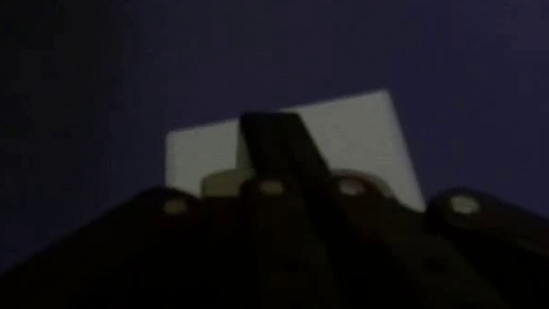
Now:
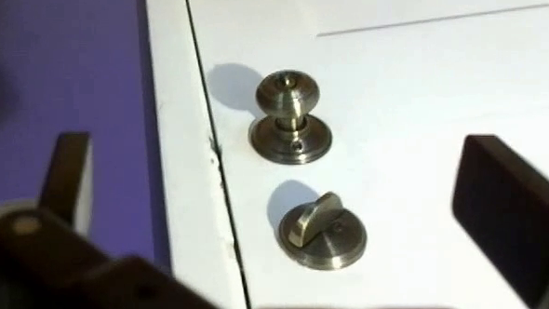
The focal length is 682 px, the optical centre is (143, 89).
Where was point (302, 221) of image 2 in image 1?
out of view
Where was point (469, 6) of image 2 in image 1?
out of view
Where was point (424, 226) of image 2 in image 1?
out of view
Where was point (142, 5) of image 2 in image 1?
out of view
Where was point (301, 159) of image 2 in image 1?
out of view
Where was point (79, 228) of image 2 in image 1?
on the gripper
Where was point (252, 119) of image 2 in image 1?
out of view
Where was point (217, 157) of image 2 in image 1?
out of view
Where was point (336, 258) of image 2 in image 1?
out of view
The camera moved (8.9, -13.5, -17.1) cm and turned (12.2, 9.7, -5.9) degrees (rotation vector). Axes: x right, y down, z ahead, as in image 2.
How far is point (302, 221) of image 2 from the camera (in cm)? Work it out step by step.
Match in image 1: out of view, so can't triangulate
Depth ≈ 47.9 cm
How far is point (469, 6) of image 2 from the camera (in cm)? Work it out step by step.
Match in image 1: out of view, so can't triangulate
Depth ≈ 71.0 cm
